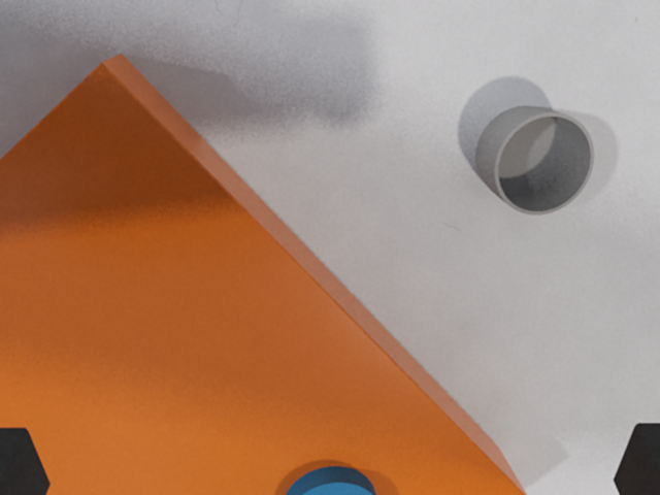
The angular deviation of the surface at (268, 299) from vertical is 90 degrees.
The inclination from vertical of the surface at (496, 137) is 1 degree.
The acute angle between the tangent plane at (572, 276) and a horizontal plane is 0 degrees.
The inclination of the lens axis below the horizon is 67 degrees.
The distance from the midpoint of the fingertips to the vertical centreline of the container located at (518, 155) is 3 in.
